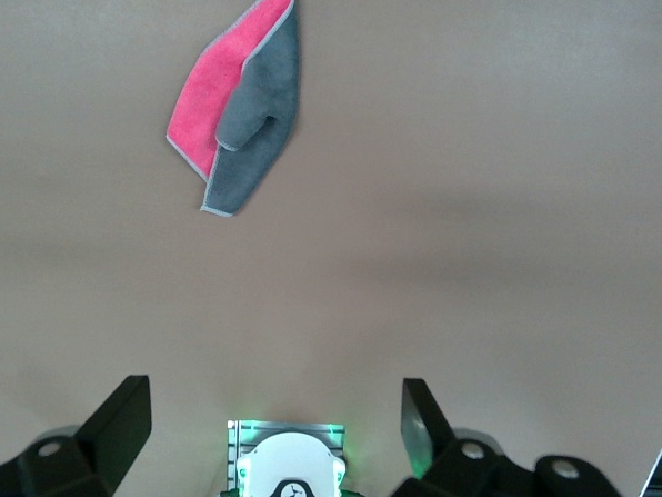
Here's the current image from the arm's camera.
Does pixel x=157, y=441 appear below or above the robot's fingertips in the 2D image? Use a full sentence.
In the 2D image, pixel x=157, y=441 is below the robot's fingertips.
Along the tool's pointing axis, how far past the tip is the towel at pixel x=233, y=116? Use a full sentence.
The forward distance from the fingertips along the gripper's axis to the towel at pixel x=233, y=116 is 38.0 centimetres.
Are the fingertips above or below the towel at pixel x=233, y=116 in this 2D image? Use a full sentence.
In the 2D image, the fingertips are below the towel at pixel x=233, y=116.
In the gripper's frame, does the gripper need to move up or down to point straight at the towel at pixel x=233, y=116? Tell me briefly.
Move the gripper up.
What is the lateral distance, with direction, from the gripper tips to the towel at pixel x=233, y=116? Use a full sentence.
The side-to-side move that centers the gripper on the towel at pixel x=233, y=116 is 7.8 centimetres left.
